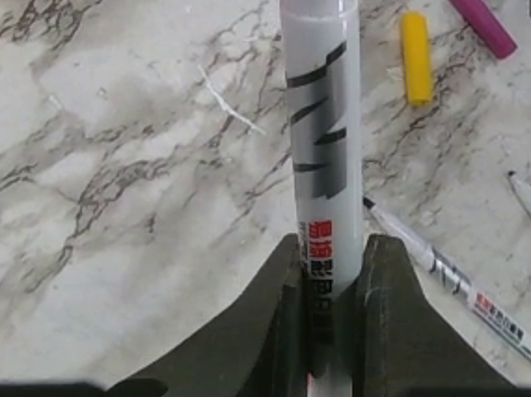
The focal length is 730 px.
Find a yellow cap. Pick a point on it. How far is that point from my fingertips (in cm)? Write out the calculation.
Where the fingertips would meet: pixel (340, 253), depth ≈ 14.9 cm
Yellow cap: pixel (416, 49), depth ≈ 33.5 cm
Forward = object depth - fingertip depth = 33.5 - 14.9 = 18.6 cm
Right of the fingertips ≈ 2.6 cm
Down from the fingertips ≈ -7.0 cm
Total distance = √(forward² + right² + down²) = √(18.6² + 2.6² + (-7.0)²) = 20.0 cm
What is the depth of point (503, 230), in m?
0.35
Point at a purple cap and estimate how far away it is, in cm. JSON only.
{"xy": [470, 4], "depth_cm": 35.6}
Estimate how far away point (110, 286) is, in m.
0.27
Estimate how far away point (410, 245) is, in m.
0.31
